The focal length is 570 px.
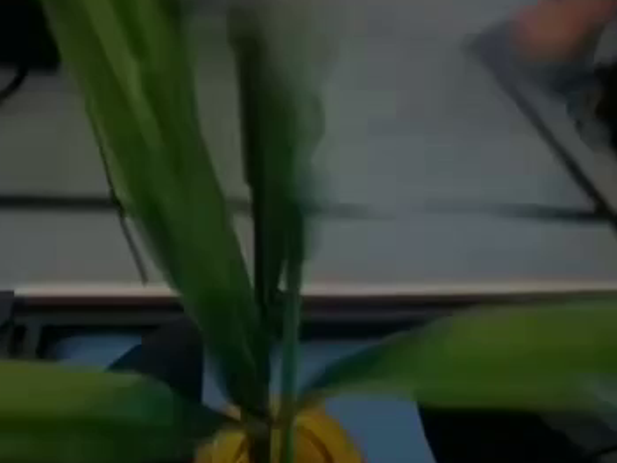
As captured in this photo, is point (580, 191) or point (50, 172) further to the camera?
point (580, 191)

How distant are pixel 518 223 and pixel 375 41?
3.958 ft

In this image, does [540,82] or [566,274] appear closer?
[566,274]

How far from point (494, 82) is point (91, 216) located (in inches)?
74.98

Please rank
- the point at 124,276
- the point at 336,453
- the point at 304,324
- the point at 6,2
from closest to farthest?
the point at 336,453 → the point at 304,324 → the point at 124,276 → the point at 6,2

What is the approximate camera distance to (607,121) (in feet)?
8.316

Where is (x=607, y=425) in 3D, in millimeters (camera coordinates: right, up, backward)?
(34, -22, -68)

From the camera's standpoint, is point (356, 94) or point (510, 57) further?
point (510, 57)

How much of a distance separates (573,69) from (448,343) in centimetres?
299.6

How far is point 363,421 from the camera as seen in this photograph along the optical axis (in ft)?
0.952

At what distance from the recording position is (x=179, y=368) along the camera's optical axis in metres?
0.081

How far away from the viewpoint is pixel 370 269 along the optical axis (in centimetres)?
162.0

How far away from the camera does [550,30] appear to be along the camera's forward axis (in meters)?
2.670

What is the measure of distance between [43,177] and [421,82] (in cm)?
161.0

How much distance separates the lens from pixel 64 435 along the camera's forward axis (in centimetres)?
5.9

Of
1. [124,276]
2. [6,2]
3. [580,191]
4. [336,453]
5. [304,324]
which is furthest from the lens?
[580,191]

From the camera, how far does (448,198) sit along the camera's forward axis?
1943 mm

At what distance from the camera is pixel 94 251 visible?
146.3 cm

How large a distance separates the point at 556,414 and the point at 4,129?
6.468 ft

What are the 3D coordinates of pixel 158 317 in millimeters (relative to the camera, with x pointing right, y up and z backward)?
(-79, -45, -292)

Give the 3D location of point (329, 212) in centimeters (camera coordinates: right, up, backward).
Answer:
(6.0, 5.6, -176.2)

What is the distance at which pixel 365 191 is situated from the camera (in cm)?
187.3

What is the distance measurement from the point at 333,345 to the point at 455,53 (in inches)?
106.59
